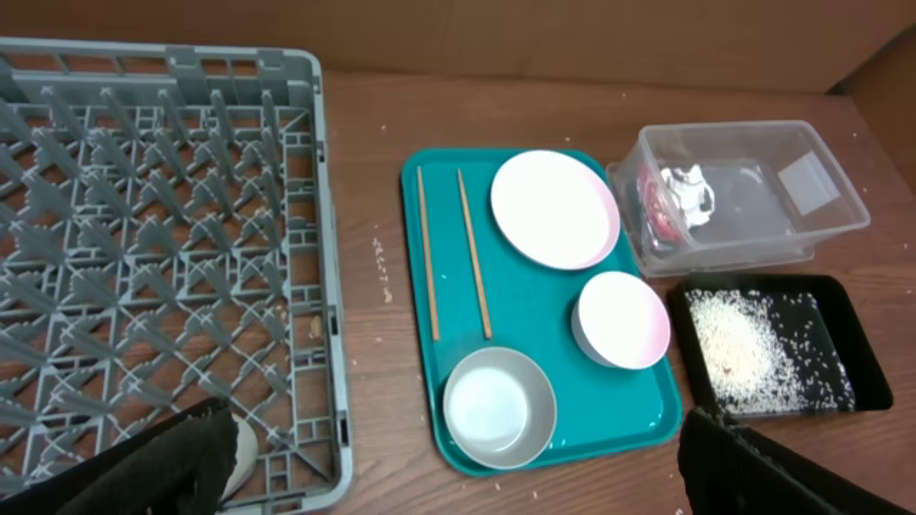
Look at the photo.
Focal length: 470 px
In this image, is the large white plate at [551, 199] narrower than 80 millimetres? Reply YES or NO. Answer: NO
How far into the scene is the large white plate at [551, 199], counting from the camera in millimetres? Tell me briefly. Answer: Around 652 millimetres.
